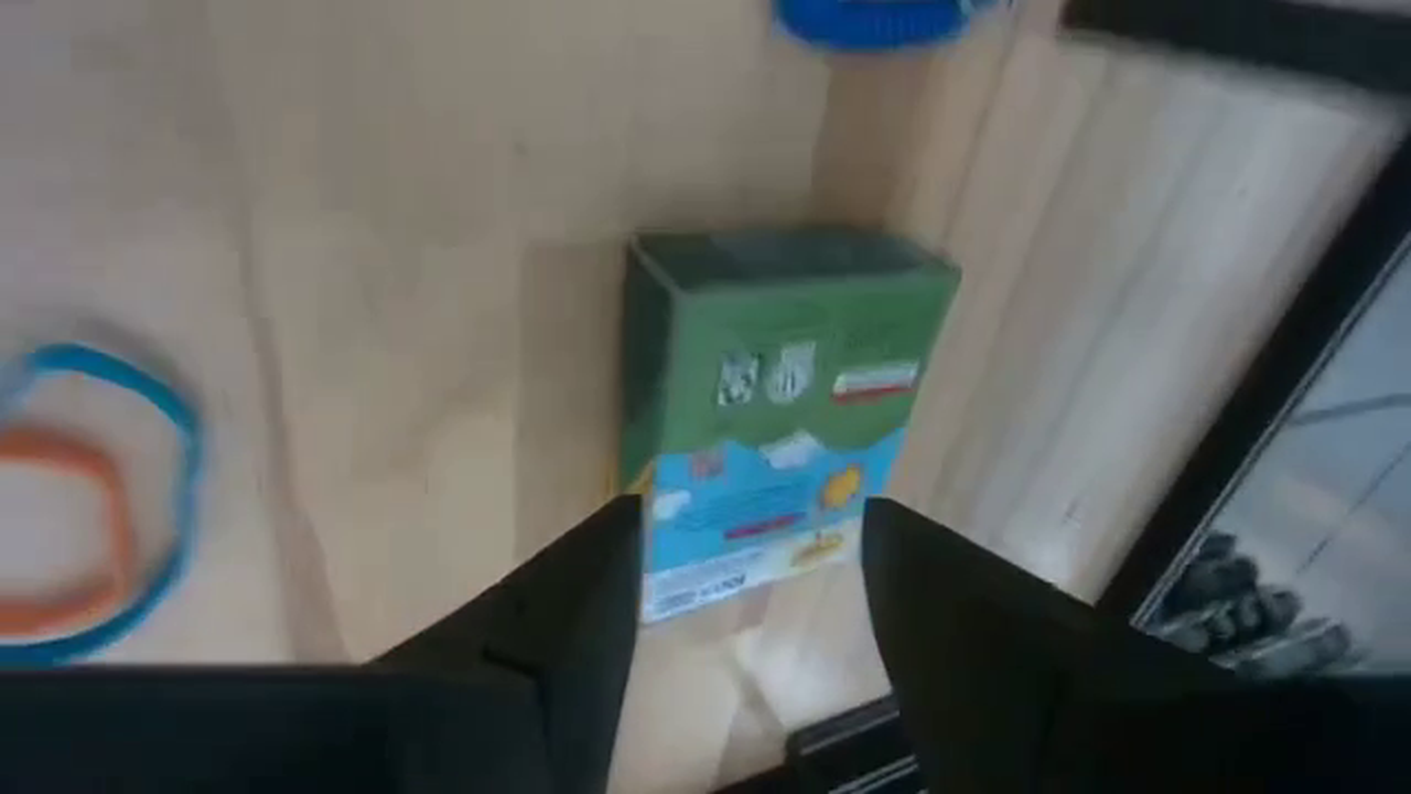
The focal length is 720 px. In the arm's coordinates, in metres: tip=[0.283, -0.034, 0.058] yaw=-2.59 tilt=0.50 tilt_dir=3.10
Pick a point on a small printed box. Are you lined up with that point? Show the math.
Small printed box: pixel (781, 320)
Going straight down, the gripper lands at: (653, 360)
Offset right in the picture ≈ 0.027 m
Offset up in the picture ≈ 0.004 m
Picture right, in the arm's axes = (cos(yaw), sin(yaw)) = (cos(-2.59), sin(-2.59)) = (-0.852, -0.524)
Picture up, in the arm's axes = (-sin(yaw), cos(yaw)) = (0.524, -0.852)
Move = offset right × picture right + offset up × picture up = 0.027 × (-0.852, -0.524) + 0.004 × (0.524, -0.852) = (-0.021, -0.018) m
Goal = tip + move = (0.283, -0.034) + (-0.021, -0.018) = (0.262, -0.052) m
Length of the move = √((-0.021)² + (-0.018)²) = 0.028 m
Lined up (within 0.02 m)? 0.028 ≥ 0.02, so no
